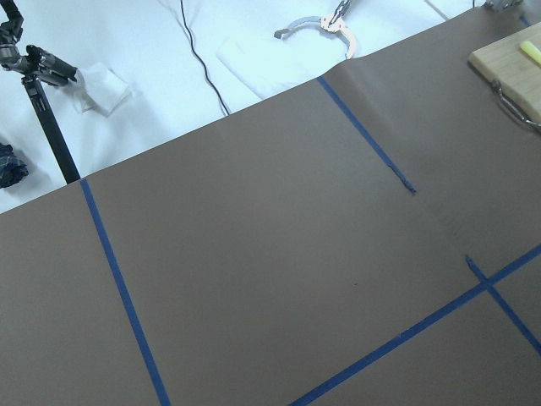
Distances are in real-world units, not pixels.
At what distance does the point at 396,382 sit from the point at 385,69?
478 mm

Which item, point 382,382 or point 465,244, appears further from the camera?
point 465,244

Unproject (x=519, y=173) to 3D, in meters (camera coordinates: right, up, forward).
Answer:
(0.356, 0.045, 0.562)

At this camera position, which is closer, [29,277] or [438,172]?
[29,277]

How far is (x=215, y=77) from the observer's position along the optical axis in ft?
2.45

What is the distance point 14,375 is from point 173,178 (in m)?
0.30

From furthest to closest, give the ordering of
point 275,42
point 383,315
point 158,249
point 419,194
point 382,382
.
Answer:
point 275,42, point 419,194, point 158,249, point 383,315, point 382,382

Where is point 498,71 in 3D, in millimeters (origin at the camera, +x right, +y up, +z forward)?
(365, 215, 629)

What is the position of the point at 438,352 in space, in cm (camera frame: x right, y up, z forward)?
(19.3, -17.0, 45.4)

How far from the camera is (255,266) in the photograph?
0.50 metres

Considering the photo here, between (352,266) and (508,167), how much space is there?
0.28 metres

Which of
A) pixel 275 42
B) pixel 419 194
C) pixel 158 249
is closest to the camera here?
pixel 158 249

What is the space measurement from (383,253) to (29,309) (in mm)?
446

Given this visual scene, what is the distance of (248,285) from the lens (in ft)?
1.61

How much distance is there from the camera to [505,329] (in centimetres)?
46.6

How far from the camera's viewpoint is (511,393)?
1.424ft

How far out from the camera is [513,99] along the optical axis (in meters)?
0.62

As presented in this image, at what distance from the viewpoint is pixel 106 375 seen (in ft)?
1.46

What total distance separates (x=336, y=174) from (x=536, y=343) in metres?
0.32

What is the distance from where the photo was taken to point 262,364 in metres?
0.45

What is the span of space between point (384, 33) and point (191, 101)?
1.355 feet

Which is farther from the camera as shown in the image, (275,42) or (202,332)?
(275,42)

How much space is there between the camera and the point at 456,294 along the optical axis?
0.48 meters
